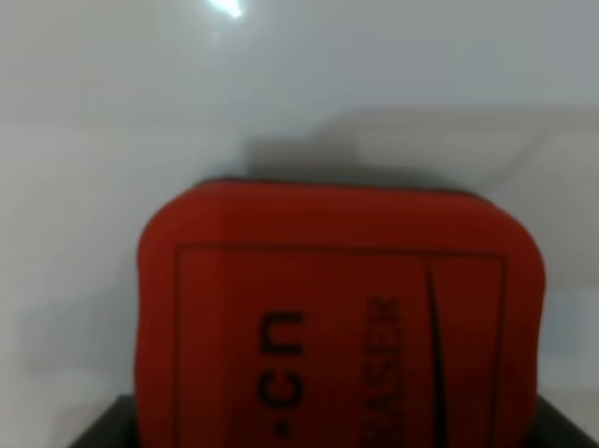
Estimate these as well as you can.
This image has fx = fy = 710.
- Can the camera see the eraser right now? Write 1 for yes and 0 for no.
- 1
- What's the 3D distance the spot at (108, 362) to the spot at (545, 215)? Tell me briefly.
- About 8.8 cm, straight-line.
